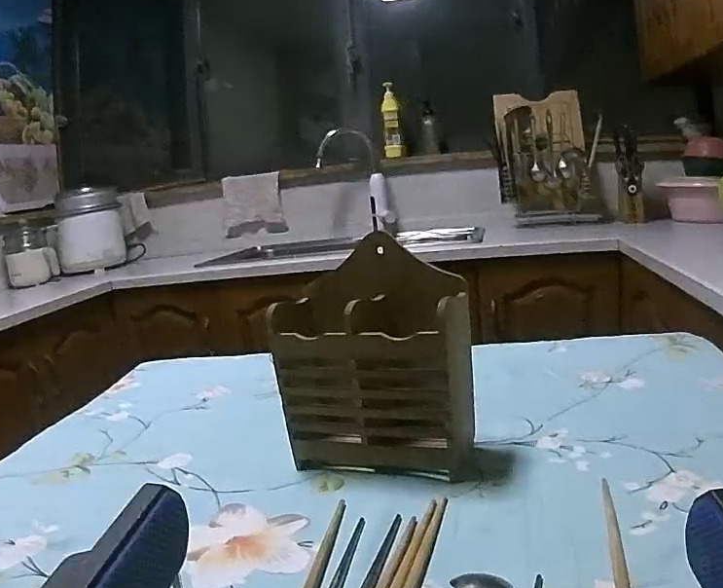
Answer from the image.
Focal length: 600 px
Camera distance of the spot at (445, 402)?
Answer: 426 millimetres
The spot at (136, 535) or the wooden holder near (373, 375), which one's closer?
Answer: The spot at (136, 535)
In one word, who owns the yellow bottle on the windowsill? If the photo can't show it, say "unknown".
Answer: Unknown
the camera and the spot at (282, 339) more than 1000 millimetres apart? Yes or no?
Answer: No
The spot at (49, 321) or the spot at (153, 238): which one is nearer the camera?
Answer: The spot at (49, 321)
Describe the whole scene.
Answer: This is a kitchen with a table in front, where a brown slatted holder stands on a light blue floral cloth with several chopsticks near the bottom edge of the view. Behind it, a counter runs along the wall with a sink, a curved faucet, a white cooker and a rack of utensils. The windows above the counter are dark, and the cabinets below are brown wood.
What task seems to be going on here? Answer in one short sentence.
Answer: It looks like chopsticks and other utensils are about to be put into the slatted holder.
